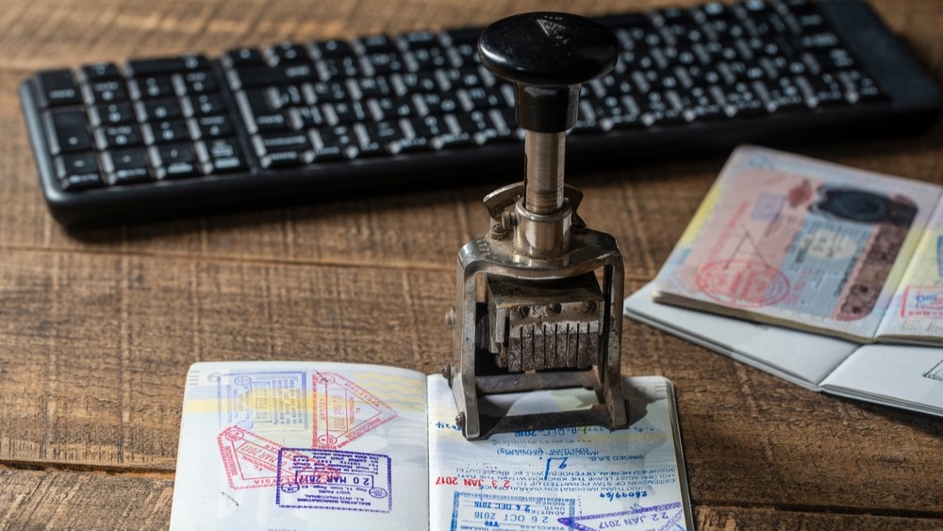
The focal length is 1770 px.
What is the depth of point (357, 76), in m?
0.74
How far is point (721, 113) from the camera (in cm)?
73.2
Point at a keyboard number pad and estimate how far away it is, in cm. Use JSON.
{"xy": [137, 124], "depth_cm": 71.2}
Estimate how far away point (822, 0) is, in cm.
81.6
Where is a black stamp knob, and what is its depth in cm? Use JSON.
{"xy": [548, 63], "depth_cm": 53.5}
